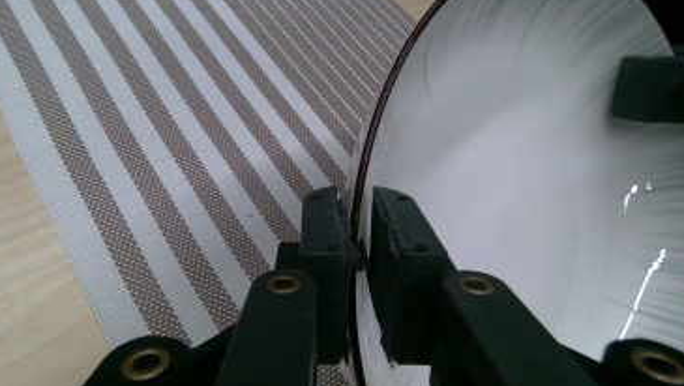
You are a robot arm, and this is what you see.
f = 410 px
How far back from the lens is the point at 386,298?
3.3 inches
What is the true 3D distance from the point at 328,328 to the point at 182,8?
10.2 inches
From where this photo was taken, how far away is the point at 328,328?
3.1 inches
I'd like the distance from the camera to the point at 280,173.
8.5 inches
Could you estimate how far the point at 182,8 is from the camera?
10.4 inches
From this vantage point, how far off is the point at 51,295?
5.9 inches
